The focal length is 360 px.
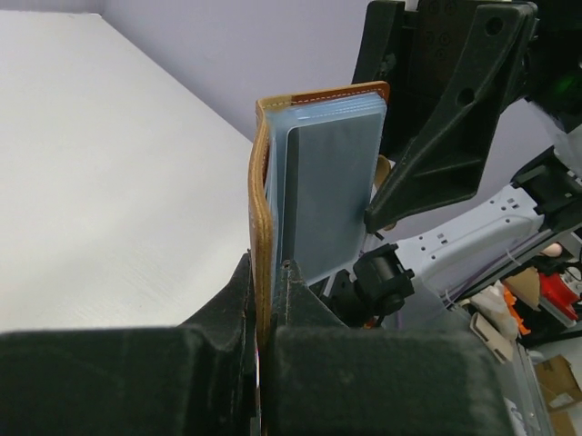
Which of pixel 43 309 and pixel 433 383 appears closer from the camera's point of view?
pixel 433 383

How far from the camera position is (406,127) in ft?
0.76

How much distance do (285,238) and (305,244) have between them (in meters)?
0.01

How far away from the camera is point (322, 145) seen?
0.476ft

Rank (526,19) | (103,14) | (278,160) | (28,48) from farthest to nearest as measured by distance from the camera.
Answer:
(103,14) → (28,48) → (526,19) → (278,160)

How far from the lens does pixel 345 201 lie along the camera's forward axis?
17.0 centimetres

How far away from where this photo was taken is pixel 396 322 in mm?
674

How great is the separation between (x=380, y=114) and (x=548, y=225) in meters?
0.44

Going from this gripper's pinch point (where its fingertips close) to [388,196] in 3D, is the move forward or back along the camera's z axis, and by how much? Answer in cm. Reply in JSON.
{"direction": "forward", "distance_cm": 3.4}

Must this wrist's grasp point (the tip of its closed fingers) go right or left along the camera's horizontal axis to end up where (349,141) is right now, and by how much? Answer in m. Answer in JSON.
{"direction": "right", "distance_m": 0.031}

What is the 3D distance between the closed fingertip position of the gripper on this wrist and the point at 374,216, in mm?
62

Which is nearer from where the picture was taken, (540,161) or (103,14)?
(540,161)

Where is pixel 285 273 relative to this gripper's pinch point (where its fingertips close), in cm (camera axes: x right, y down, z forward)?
(0.4, -0.1, -2.8)

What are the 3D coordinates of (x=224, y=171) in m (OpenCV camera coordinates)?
(-0.131, -0.097, 0.675)

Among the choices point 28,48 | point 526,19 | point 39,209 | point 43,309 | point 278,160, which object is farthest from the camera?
point 28,48

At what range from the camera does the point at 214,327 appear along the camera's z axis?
0.255 feet

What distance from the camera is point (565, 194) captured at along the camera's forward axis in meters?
0.47

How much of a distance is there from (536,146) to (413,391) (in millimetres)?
786

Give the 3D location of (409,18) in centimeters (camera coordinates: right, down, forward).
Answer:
(6.8, -12.0, 20.7)

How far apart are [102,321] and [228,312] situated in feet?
1.15

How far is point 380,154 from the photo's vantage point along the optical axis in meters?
0.24

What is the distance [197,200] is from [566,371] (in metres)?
2.52

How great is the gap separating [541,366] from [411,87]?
267.6cm

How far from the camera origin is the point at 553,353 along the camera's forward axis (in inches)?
88.30

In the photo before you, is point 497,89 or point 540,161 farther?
point 540,161

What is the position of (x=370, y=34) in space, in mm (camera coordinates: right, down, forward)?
(46, -111, 209)

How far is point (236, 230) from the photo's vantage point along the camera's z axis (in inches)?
23.18
